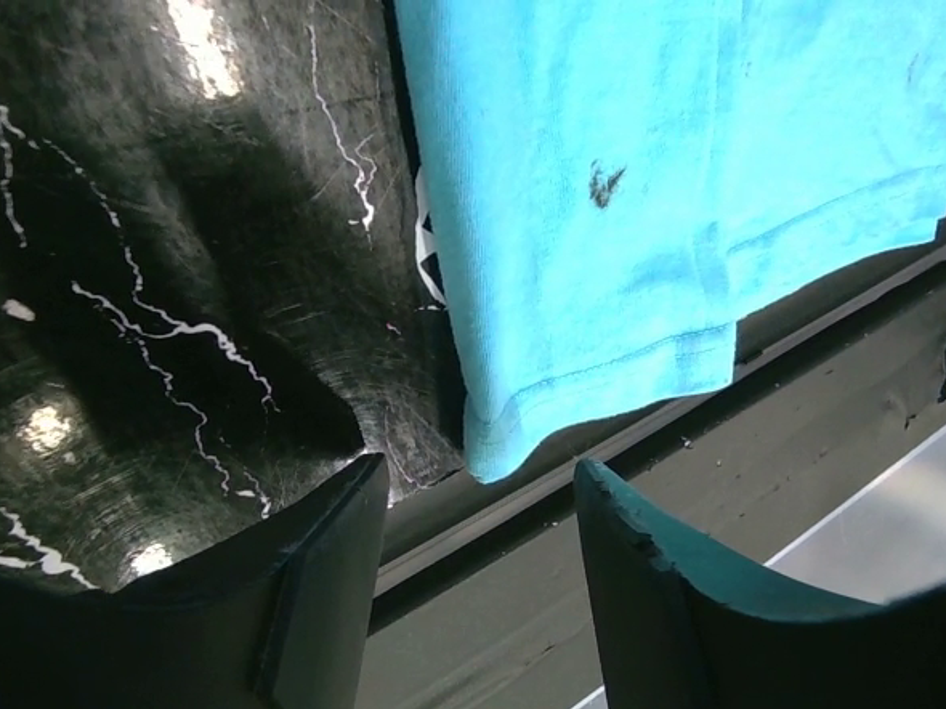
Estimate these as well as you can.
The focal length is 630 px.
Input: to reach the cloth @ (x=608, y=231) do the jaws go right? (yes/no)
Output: yes
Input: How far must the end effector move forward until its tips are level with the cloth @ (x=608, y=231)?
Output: Along where the gripper points, the separation between its tips and the cloth @ (x=608, y=231) is 49 mm.
